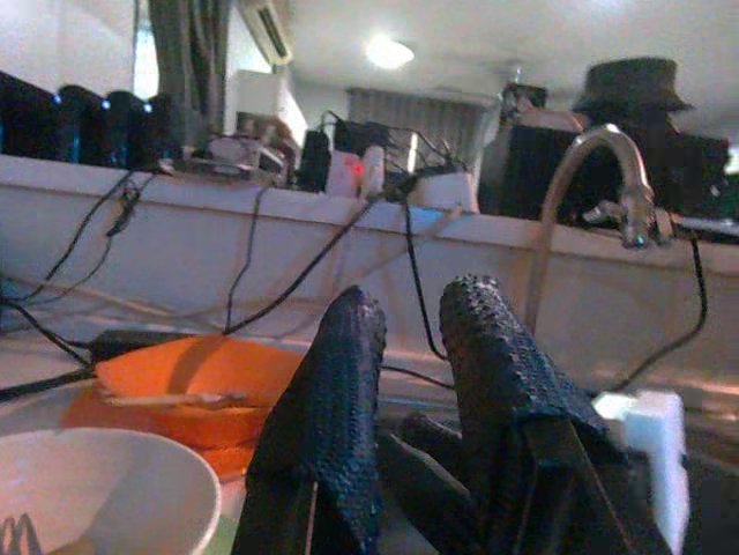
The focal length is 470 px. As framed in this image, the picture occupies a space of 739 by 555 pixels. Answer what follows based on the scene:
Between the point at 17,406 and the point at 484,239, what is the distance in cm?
54.6

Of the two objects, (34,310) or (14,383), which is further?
(34,310)

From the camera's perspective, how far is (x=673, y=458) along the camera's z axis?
0.146 metres

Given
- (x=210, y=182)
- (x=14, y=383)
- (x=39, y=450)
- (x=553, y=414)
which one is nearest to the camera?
(x=553, y=414)

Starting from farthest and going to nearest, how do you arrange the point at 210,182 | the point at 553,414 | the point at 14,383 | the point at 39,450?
the point at 210,182
the point at 14,383
the point at 39,450
the point at 553,414

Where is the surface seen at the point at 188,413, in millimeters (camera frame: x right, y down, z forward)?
(-145, 108, 360)

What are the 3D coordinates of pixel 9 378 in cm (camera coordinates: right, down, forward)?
(-39.2, 11.1, 49.4)

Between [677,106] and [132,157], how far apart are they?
852mm

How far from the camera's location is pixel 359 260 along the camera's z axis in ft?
2.022

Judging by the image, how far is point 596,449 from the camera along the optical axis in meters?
0.062

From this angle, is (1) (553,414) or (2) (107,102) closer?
(1) (553,414)

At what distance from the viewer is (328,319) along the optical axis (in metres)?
0.089

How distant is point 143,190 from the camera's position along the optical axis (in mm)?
586

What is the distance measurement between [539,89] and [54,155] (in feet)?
2.609

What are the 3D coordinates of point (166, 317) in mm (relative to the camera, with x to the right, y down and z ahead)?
(-275, 55, 613)

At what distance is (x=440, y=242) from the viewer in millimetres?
618

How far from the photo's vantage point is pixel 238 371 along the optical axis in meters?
0.503

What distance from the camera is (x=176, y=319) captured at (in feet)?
2.013

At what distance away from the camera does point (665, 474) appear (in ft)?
0.465

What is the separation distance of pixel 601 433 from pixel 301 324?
59.2 cm

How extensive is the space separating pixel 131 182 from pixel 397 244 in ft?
1.149

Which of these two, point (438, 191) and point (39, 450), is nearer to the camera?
point (39, 450)
